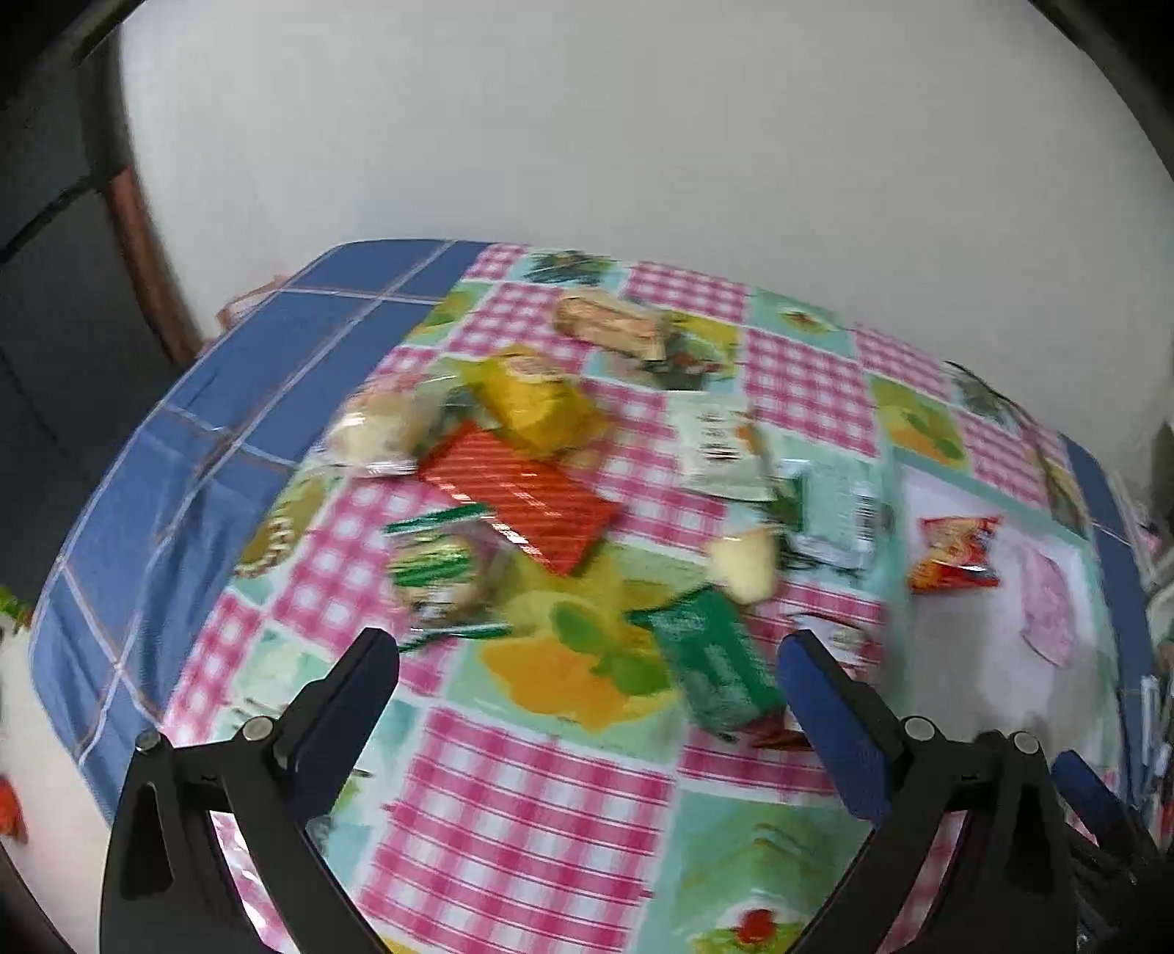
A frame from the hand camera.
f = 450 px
How wide do my fingers need to spread to hold the yellow packet at x=536, y=405? Use millimeters. Return JSON.
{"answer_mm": 53}
Distance from the red snack packet at x=544, y=511 to the yellow packet at x=536, y=405? Use millimeters. Return JSON.
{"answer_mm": 63}
